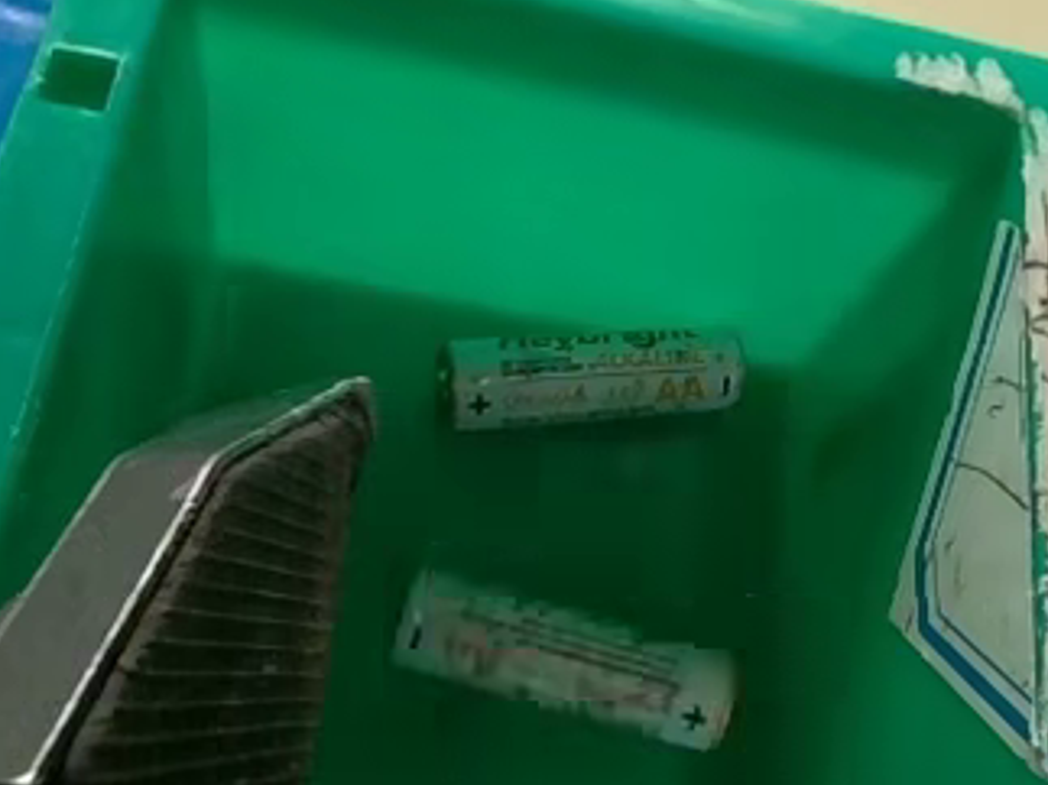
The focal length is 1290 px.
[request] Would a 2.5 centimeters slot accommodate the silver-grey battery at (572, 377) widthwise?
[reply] Yes.
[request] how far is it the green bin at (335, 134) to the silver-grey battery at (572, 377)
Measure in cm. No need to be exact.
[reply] 5 centimeters.
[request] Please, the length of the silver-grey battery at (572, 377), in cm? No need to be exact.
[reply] 5 centimeters.
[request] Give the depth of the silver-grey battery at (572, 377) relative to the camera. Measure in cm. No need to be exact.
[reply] 20 centimeters.
